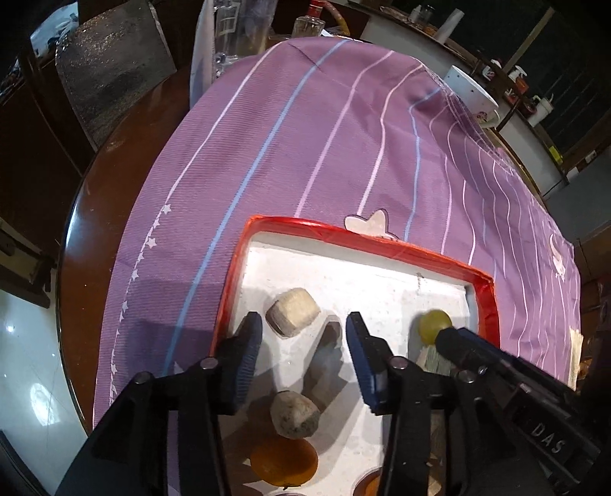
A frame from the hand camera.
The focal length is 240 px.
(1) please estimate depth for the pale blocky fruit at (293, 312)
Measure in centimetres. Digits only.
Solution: 11.4
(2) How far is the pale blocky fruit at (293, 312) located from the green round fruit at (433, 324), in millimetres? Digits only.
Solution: 96
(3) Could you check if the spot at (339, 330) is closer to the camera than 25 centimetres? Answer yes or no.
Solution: Yes
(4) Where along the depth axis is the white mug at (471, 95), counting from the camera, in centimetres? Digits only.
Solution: 22.1
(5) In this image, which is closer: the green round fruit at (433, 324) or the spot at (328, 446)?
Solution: spot at (328, 446)
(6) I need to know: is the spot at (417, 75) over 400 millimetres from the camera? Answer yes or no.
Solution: No
